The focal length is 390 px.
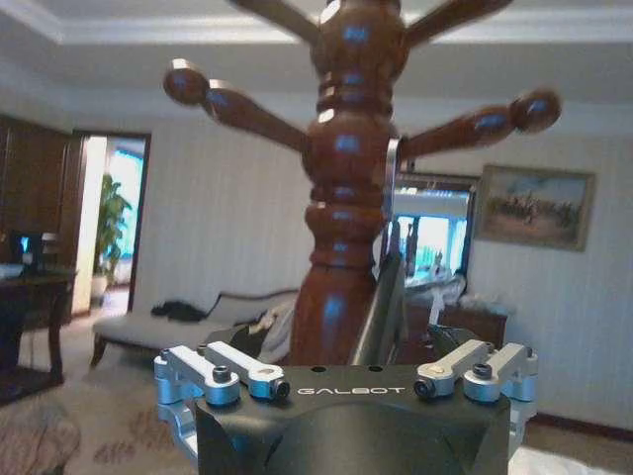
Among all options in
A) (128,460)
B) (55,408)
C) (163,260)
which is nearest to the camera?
(128,460)

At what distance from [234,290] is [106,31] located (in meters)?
2.277

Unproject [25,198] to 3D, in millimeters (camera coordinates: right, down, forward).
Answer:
(-2721, -407, 3569)

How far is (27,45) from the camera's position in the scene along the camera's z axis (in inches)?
118.39

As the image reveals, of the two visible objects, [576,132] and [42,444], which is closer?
[42,444]

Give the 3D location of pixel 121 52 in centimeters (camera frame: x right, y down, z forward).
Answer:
(-150.9, -144.5, 294.1)

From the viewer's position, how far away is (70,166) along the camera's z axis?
3958 millimetres

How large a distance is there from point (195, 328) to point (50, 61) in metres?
2.579

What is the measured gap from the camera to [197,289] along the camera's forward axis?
3.727 metres

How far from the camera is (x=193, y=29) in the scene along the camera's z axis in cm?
261.9

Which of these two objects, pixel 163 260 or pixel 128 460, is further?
pixel 163 260

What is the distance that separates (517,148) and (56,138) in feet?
13.966

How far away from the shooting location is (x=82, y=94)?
4.037 m

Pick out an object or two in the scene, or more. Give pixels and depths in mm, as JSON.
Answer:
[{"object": "silvery hook", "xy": [389, 171], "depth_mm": 319}]

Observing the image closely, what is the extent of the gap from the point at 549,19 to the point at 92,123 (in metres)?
4.089

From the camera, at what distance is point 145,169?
12.688ft

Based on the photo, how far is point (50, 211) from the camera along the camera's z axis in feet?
12.456

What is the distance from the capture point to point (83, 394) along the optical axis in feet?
8.679
